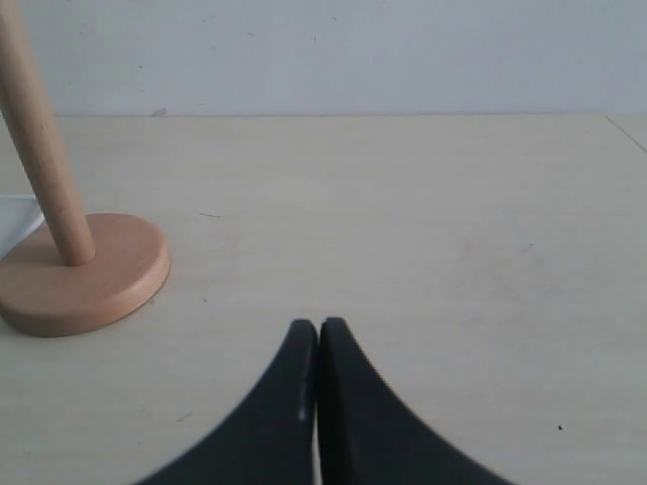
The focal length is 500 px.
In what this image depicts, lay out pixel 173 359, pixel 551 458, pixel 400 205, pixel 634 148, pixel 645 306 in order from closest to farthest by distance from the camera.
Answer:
1. pixel 551 458
2. pixel 173 359
3. pixel 645 306
4. pixel 400 205
5. pixel 634 148

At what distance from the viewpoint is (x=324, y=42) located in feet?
2.044

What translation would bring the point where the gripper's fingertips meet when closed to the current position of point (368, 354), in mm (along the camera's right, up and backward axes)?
(32, -59, -221)

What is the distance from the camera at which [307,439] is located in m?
0.072

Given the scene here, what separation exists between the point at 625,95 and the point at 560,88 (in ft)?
0.288

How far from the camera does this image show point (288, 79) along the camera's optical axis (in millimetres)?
651

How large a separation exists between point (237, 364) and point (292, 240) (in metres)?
0.141

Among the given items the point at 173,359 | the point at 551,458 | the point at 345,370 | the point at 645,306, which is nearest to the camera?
the point at 345,370

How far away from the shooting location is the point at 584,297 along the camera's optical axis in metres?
0.384

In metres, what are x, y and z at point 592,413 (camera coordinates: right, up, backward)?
(0.163, -0.116, -0.302)

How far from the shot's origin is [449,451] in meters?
0.067

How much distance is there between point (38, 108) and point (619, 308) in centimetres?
42.7

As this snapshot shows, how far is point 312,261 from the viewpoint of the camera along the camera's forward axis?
0.425 m

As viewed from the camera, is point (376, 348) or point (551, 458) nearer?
point (551, 458)

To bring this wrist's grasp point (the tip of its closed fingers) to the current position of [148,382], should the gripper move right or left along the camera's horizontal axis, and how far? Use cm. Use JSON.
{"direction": "left", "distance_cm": 11.2}

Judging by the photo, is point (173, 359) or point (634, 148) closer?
point (173, 359)

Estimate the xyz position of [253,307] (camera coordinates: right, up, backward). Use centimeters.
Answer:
(-5.2, -6.6, -37.9)

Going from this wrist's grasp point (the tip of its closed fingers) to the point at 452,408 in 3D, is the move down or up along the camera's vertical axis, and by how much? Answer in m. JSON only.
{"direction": "down", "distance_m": 0.082}

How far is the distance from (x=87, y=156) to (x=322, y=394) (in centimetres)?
57.6

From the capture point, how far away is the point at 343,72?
64.5 centimetres

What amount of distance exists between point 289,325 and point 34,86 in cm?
22.7

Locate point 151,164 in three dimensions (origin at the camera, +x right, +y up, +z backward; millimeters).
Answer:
(-195, 65, -572)

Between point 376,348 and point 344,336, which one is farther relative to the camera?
point 376,348

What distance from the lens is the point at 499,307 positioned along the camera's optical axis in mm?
376

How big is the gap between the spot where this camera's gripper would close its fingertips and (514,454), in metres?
0.218

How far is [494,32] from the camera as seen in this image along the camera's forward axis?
61.3cm

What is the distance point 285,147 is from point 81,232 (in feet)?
0.927
